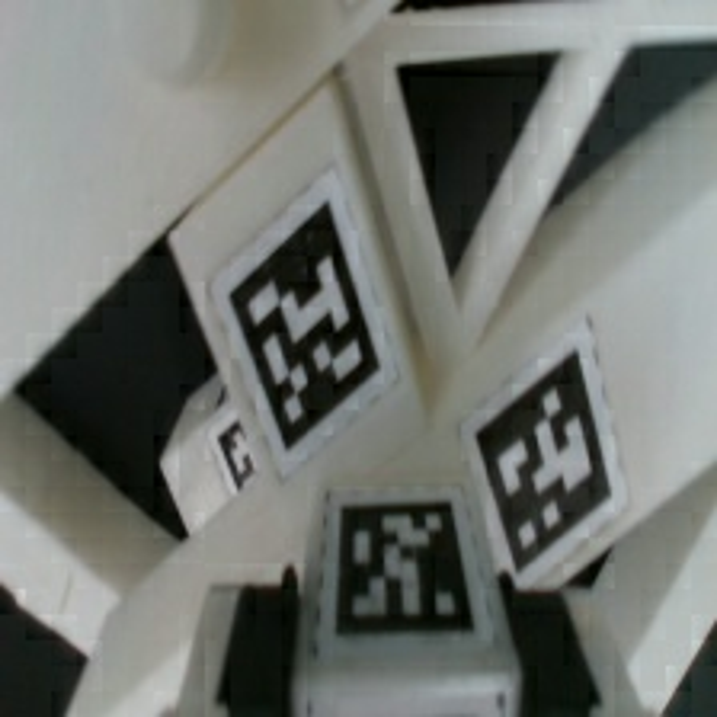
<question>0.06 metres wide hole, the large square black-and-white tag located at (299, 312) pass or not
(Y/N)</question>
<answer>Y</answer>
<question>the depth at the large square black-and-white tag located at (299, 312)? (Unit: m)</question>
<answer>approx. 0.096 metres</answer>
